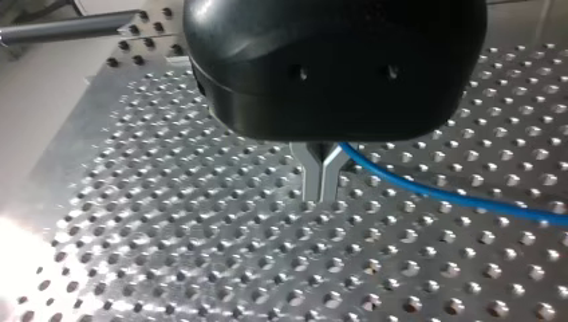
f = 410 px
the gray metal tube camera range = 0.555 m.
